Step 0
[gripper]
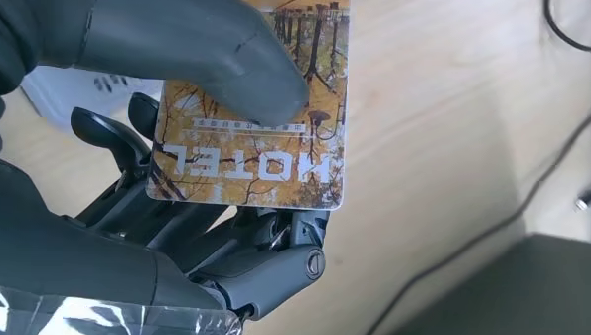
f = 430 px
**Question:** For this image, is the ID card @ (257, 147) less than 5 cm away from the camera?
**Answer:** No.

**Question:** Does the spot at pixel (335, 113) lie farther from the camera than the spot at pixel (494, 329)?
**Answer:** No.

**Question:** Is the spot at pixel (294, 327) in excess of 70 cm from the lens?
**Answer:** No.

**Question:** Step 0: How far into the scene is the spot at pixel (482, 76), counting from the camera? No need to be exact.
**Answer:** 36 cm.

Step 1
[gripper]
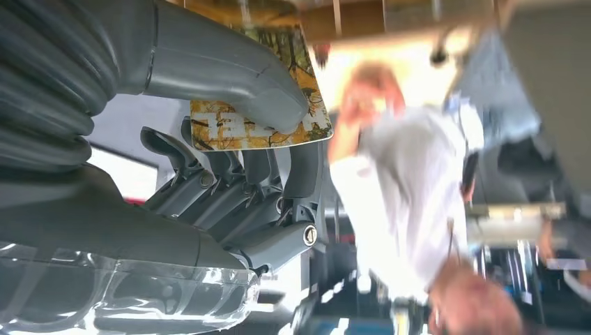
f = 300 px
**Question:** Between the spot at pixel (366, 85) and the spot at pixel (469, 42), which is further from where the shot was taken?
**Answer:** The spot at pixel (366, 85).

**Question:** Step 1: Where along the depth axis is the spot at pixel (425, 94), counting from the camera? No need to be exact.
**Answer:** 55 cm.

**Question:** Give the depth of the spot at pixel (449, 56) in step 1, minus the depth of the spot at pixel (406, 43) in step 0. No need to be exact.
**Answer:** 11 cm.

